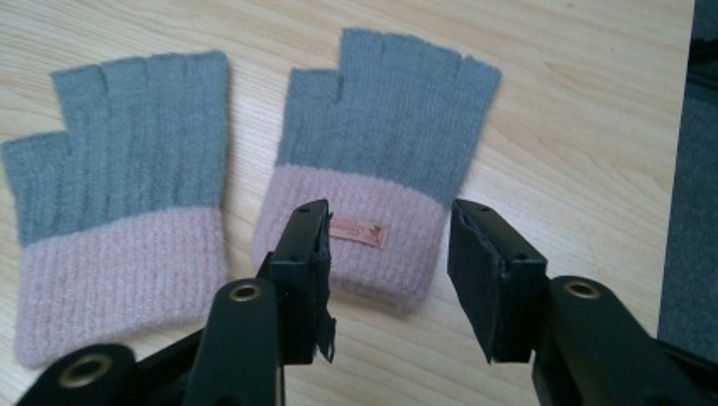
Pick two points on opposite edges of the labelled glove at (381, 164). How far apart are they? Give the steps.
Physical span ≈ 9.5 cm
Edge pixels: (284, 132), (457, 190)
Span in the image = √((457 - 284)² + (190 - 132)²) = 182 px
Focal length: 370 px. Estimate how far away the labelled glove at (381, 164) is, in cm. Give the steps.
Distance from the camera = focal length × physical span / span in the image = 370 × 9.5 / 182 = 19.3 cm
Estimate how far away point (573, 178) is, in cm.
19.3
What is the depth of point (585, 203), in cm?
18.9
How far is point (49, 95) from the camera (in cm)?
20.8
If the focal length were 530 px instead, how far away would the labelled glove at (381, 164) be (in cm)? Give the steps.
Distance from the camera = focal length × physical span / span in the image = 530 × 9.5 / 182 = 27.7 cm
